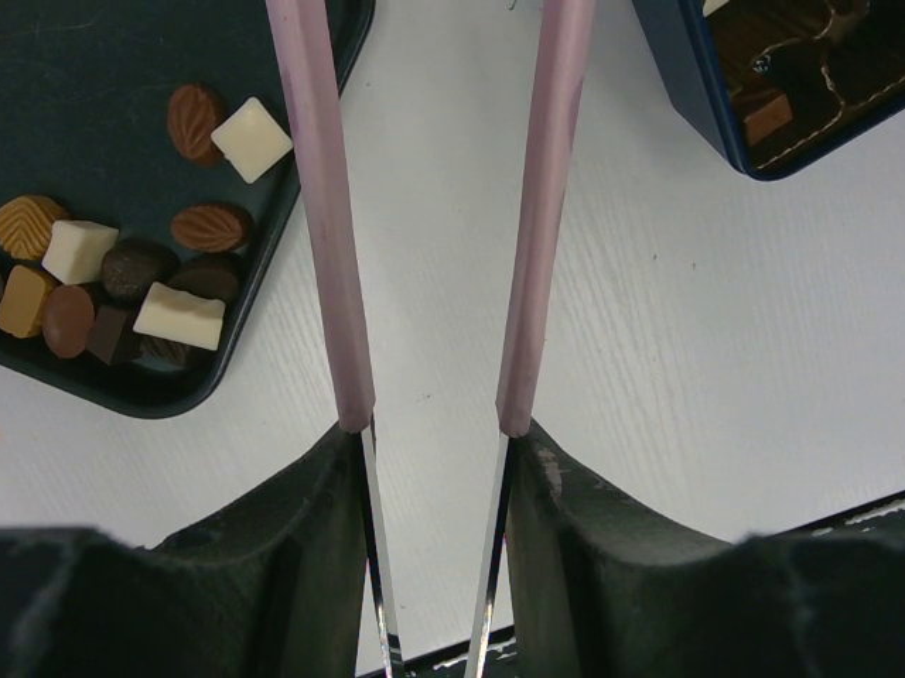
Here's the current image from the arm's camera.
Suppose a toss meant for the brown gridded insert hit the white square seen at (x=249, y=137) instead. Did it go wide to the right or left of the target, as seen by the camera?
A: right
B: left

B: left

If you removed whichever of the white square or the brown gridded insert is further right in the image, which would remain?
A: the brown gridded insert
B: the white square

B: the white square

